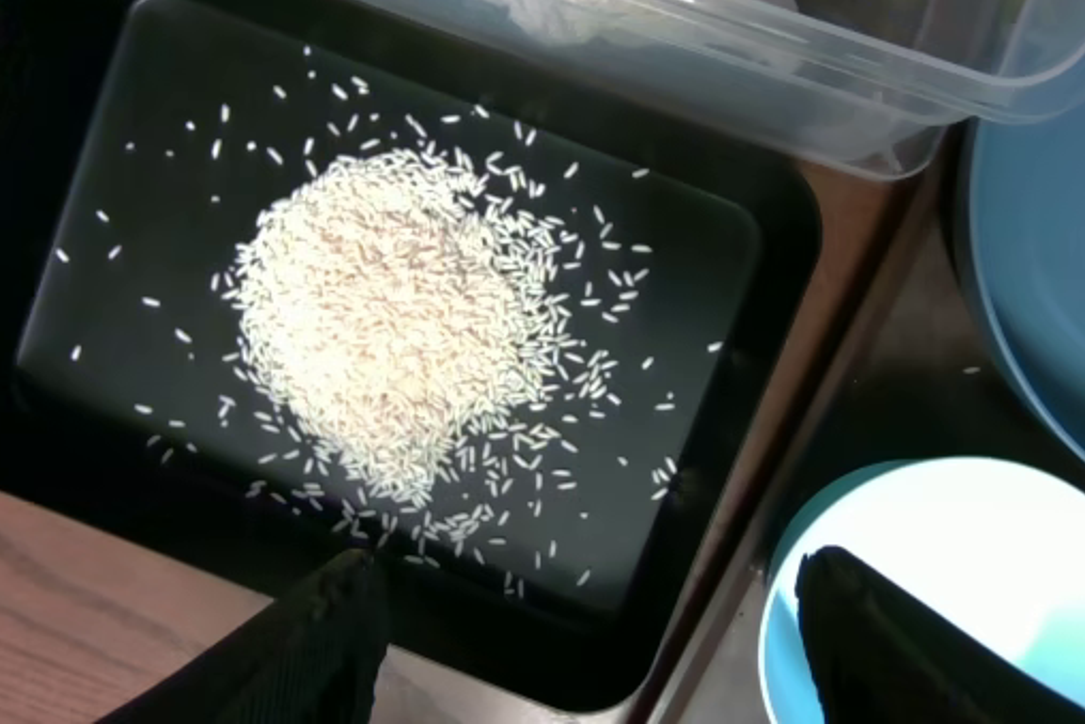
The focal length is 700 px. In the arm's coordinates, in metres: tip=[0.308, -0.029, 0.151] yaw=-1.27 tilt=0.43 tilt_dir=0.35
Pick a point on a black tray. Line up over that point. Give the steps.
Black tray: at (33, 432)
Where the gripper would land: (592, 420)
Gap right in the picture ≈ -0.214 m
Gap up in the picture ≈ -0.008 m
Picture right, in the arm's axes = (cos(yaw), sin(yaw)) = (cos(-1.27), sin(-1.27)) = (0.296, -0.955)
Picture up, in the arm's axes = (-sin(yaw), cos(yaw)) = (0.955, 0.296)
Move = gap right × picture right + gap up × picture up = -0.214 × (0.296, -0.955) + (-0.008) × (0.955, 0.296) = (-0.071, 0.202) m
New position = tip + move = (0.308, -0.029) + (-0.071, 0.202) = (0.237, 0.173) m
Distance to move = √((-0.071)² + 0.202²) = 0.214 m
Lined up before the move (within 0.02 m)? 0.214 ≥ 0.02, so no
